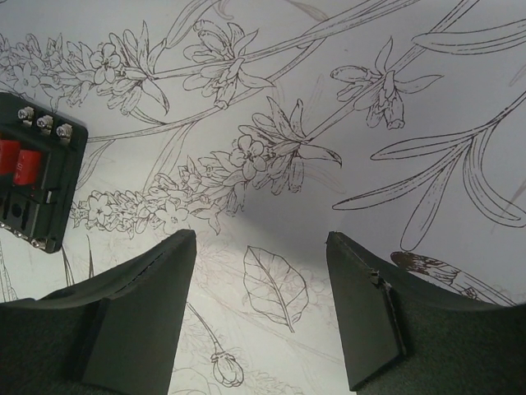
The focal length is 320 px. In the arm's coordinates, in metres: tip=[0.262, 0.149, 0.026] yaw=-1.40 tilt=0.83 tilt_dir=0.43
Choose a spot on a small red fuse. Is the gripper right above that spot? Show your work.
Small red fuse: pixel (28, 164)
Going straight down, the gripper lands at: (265, 230)
Offset right in the picture ≈ -0.126 m
Offset up in the picture ≈ 0.035 m
Picture right, in the arm's axes = (cos(yaw), sin(yaw)) = (cos(-1.40), sin(-1.40)) = (0.170, -0.985)
Picture up, in the arm's axes = (-sin(yaw), cos(yaw)) = (0.985, 0.170)
Move = offset right * picture right + offset up * picture up = -0.126 * (0.170, -0.985) + 0.035 * (0.985, 0.170) = (0.013, 0.130) m
New position = tip + move = (0.262, 0.149) + (0.013, 0.130) = (0.275, 0.279) m
Distance to move = sqrt(0.013^2 + 0.130^2) = 0.131 m
Lined up (within 0.02 m)? 0.131 >= 0.02, so no
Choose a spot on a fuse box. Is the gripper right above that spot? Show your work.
Fuse box: pixel (43, 144)
Going straight down, the gripper lands at: (265, 230)
Offset right in the picture ≈ -0.128 m
Offset up in the picture ≈ 0.047 m
Picture right, in the arm's axes = (cos(yaw), sin(yaw)) = (cos(-1.40), sin(-1.40)) = (0.170, -0.985)
Picture up, in the arm's axes = (-sin(yaw), cos(yaw)) = (0.985, 0.170)
Move = offset right * picture right + offset up * picture up = -0.128 * (0.170, -0.985) + 0.047 * (0.985, 0.170) = (0.025, 0.134) m
New position = tip + move = (0.262, 0.149) + (0.025, 0.134) = (0.287, 0.283) m
Distance to move = sqrt(0.025^2 + 0.134^2) = 0.136 m
Lined up (within 0.02 m)? 0.136 >= 0.02, so no
